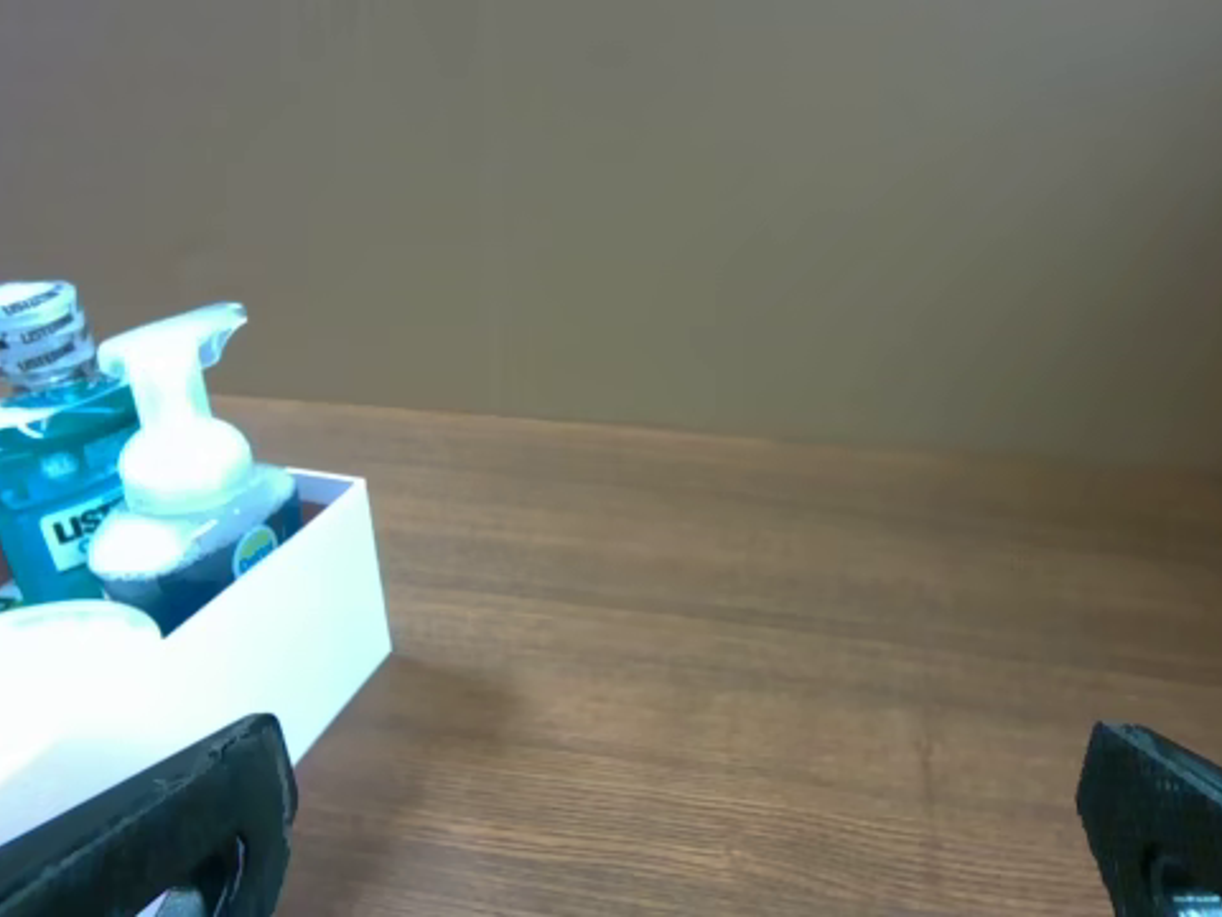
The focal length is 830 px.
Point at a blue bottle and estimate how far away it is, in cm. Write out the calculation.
Pixel: (34, 447)
Opposite edges: (15, 582), (67, 283)
Size in pixels = √((67 - 15)² + (582 - 283)²) = 303 px
Physical size ≈ 11.4 cm
Distance = focal length · physical size / size in pixels = 830 · 11.4 / 303 = 31.2 cm
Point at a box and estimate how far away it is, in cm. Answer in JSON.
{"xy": [276, 653], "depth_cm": 30.5}
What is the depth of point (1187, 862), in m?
0.08
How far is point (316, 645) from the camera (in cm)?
33.1
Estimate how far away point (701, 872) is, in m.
0.29
